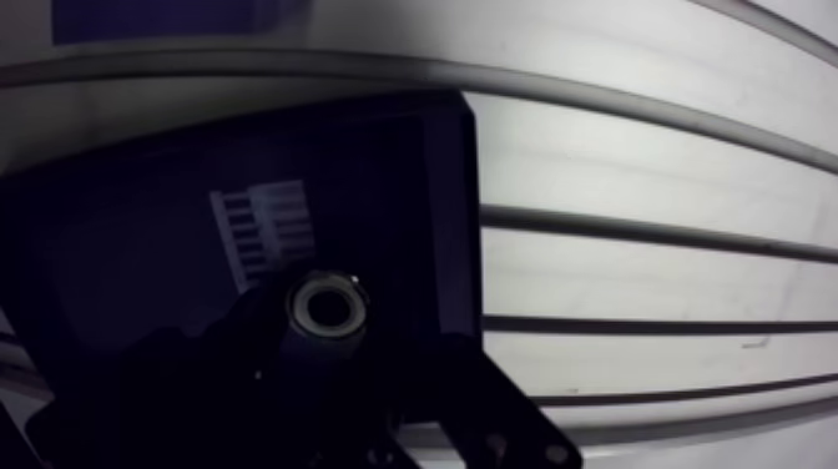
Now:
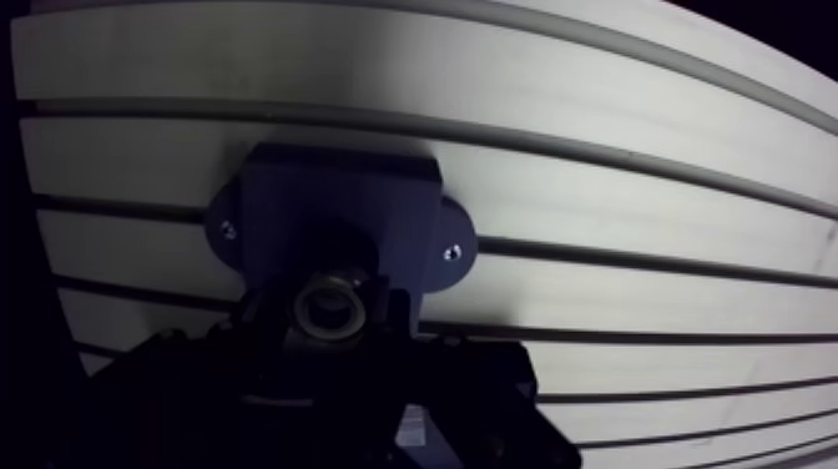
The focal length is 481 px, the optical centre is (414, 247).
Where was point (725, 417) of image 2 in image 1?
[785, 299]
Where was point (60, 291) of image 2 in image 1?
out of view
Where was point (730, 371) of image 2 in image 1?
[788, 210]
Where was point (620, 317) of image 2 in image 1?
[612, 62]
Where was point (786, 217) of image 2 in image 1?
out of view
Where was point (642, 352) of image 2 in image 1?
[659, 141]
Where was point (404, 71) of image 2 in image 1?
out of view
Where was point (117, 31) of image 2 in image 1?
out of view
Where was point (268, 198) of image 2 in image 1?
out of view
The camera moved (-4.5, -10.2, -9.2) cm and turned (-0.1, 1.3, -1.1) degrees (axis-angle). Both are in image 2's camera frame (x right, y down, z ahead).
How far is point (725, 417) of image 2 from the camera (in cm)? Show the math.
Match in image 1: (785, 299)
Lens distortion: too large to triangulate
Estimated depth: about 30.1 cm
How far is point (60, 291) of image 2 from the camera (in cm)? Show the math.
Match in image 1: out of view, so can't triangulate
Estimated depth: about 22.0 cm
